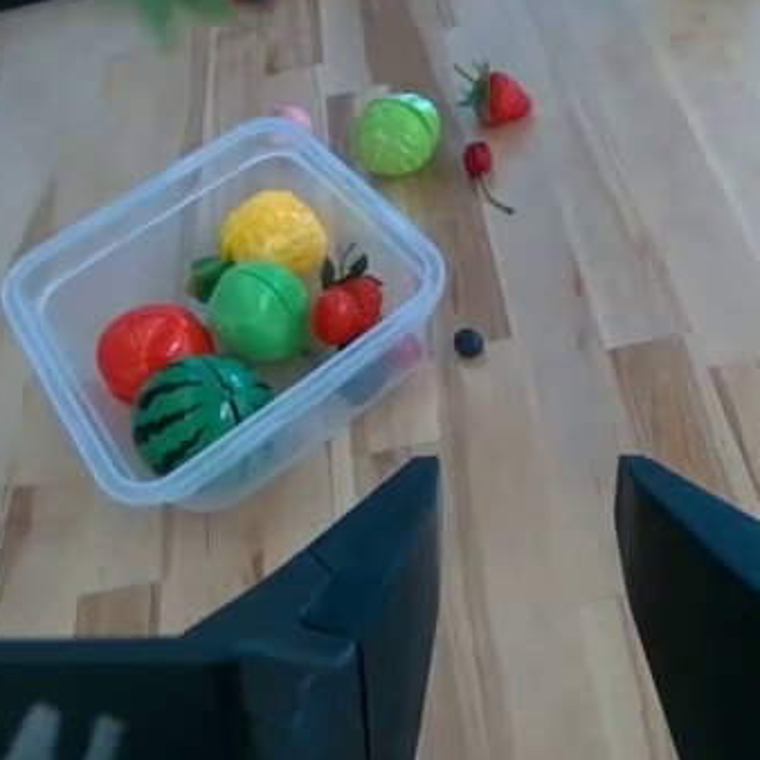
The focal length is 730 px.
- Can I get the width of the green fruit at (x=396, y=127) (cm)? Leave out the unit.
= 5.4
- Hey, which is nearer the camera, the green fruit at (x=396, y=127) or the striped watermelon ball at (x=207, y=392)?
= striped watermelon ball
